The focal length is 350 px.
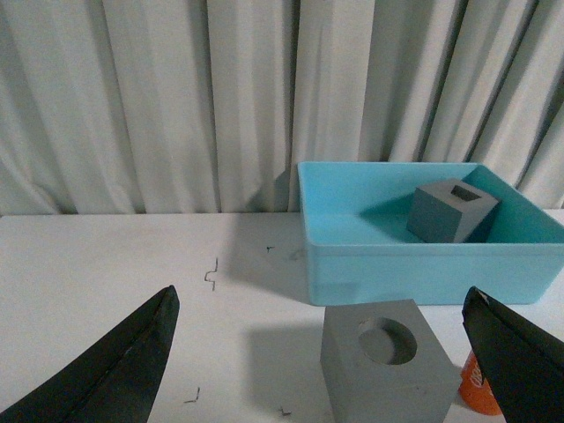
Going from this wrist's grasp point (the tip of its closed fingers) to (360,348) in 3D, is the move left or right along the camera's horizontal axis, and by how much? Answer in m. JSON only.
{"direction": "right", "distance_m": 0.057}

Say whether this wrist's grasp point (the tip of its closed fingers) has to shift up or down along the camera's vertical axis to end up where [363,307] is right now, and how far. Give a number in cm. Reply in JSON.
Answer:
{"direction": "down", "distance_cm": 6.5}

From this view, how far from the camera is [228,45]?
46.6 cm

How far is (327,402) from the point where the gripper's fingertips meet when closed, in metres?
0.29

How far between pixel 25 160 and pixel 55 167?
0.142 feet

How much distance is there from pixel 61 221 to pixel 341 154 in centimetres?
49.8

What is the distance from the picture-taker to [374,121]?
0.56 meters

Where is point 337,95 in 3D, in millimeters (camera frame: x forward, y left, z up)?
(515, -82, 177)

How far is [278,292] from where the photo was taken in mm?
466

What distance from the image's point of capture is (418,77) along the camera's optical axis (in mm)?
515

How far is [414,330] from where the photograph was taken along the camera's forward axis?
1.020ft

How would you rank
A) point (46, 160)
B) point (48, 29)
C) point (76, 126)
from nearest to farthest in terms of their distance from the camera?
point (48, 29)
point (76, 126)
point (46, 160)

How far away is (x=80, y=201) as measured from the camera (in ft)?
1.98

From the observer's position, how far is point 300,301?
452 mm

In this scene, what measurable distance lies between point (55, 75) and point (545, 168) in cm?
79.4

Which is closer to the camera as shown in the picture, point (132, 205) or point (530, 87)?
point (530, 87)

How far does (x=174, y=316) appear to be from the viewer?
99 mm

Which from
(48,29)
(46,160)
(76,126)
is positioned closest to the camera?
(48,29)

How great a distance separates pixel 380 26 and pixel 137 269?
484 mm

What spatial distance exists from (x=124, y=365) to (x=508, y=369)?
3.44 inches

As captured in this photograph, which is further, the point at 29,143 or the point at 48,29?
the point at 29,143

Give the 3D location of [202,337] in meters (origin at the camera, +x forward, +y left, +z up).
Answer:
(0.404, 0.092, -0.139)

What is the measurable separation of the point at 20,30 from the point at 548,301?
76.7cm

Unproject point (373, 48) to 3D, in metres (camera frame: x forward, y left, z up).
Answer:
(0.499, -0.130, 0.241)

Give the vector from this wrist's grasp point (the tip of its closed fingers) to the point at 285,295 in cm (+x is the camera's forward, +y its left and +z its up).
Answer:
(36.0, 0.5, -8.2)

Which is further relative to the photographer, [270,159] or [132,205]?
[132,205]

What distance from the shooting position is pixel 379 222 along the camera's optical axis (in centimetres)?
61.3
